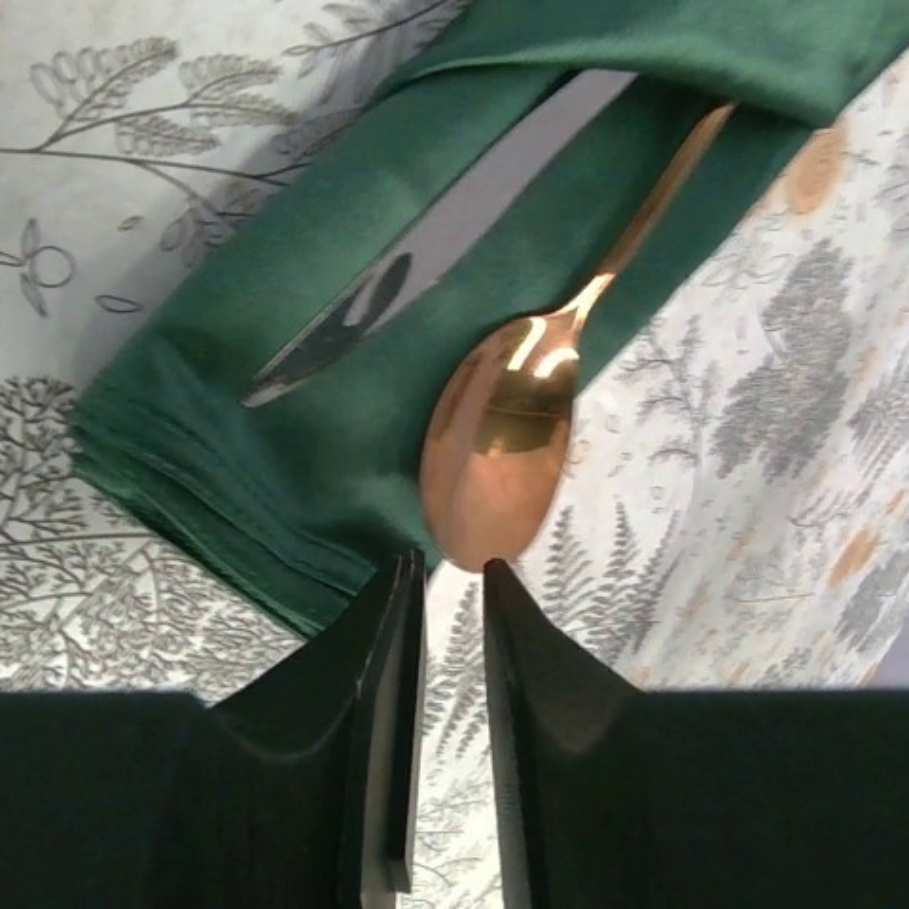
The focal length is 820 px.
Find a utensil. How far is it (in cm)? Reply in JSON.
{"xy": [470, 207], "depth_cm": 14.4}
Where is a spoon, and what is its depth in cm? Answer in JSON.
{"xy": [504, 411], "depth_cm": 16.7}
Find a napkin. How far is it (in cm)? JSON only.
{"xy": [275, 487], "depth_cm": 14.4}
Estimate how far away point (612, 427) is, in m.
0.232
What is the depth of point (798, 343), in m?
0.295
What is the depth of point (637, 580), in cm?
29.5
